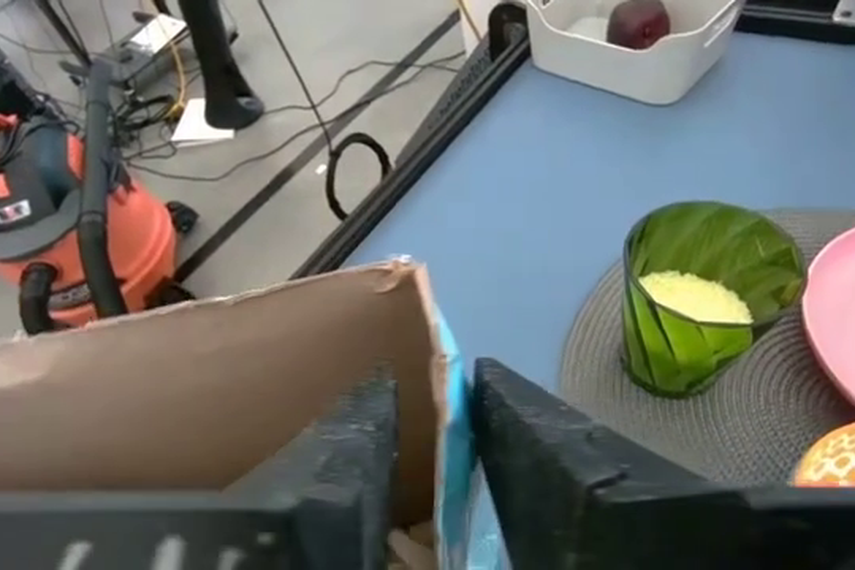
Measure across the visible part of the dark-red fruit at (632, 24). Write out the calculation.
True size ≈ 6.1 cm
Endpoints: (608, 24), (668, 24)
Size in pixels = 668 − 608 = 60 px
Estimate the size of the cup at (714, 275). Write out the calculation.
True size ≈ 10.7 cm
Endpoints: (714, 203), (714, 380)
Size in pixels = 380 − 203 = 177 px
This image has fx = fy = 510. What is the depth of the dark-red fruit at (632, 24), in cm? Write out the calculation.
Depth = focal length × true size ÷ size in pixels = 510 × 6.1 ÷ 60 = 51.9 cm
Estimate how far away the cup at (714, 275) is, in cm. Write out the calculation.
Depth = focal length × true size ÷ size in pixels = 510 × 10.7 ÷ 177 = 30.8 cm
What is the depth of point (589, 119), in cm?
53.2
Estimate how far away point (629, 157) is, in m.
0.491
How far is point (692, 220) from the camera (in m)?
0.310
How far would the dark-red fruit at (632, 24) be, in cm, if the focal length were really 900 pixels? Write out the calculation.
Depth = focal length × true size ÷ size in pixels = 900 × 6.1 ÷ 60 = 91.5 cm
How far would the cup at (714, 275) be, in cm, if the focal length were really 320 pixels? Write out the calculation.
Depth = focal length × true size ÷ size in pixels = 320 × 10.7 ÷ 177 = 19.3 cm
